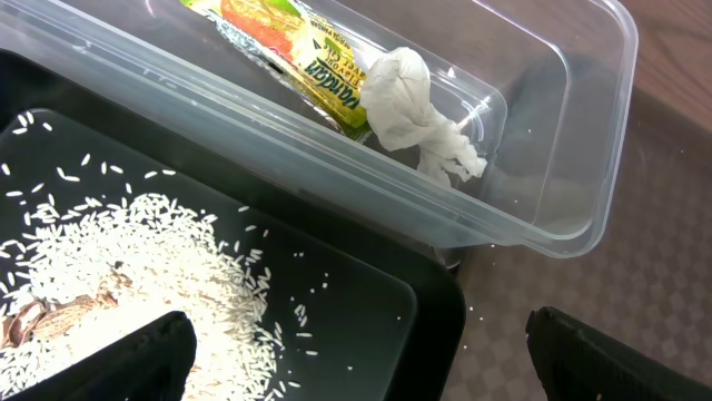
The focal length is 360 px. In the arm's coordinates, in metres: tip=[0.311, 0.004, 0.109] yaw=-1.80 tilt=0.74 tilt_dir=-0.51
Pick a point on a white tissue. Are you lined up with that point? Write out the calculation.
White tissue: pixel (406, 121)
Spot straight below the gripper: (304, 309)
Error right in the image ≈ 0.045 m
Error up in the image ≈ 0.099 m
Image right, in the arm's axes = (cos(yaw), sin(yaw)) = (cos(-1.80), sin(-1.80)) = (-0.227, -0.974)
Image up, in the arm's axes = (-sin(yaw), cos(yaw)) = (0.974, -0.227)
Move = error right · image right + error up · image up = 0.045 · (-0.227, -0.974) + 0.099 · (0.974, -0.227) = (0.086, -0.066) m
New position = tip + move = (0.311, 0.004) + (0.086, -0.066) = (0.397, -0.062) m
Length of the move = √(0.086² + (-0.066)²) = 0.108 m
Lined up (within 0.02 m)? 0.108 ≥ 0.02, so no
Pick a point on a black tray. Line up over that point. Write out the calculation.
Black tray: pixel (389, 285)
Spot straight below the gripper: (304, 309)
Error right in the image ≈ 0.051 m
Error up in the image ≈ 0.014 m
Image right, in the arm's axes = (cos(yaw), sin(yaw)) = (cos(-1.80), sin(-1.80)) = (-0.227, -0.974)
Image up, in the arm's axes = (-sin(yaw), cos(yaw)) = (0.974, -0.227)
Move = error right · image right + error up · image up = 0.051 · (-0.227, -0.974) + 0.014 · (0.974, -0.227) = (0.002, -0.053) m
New position = tip + move = (0.311, 0.004) + (0.002, -0.053) = (0.313, -0.049) m
Length of the move = √(0.002² + (-0.053)²) = 0.053 m
Lined up before moving (within 0.02 m)? 0.053 ≥ 0.02, so no
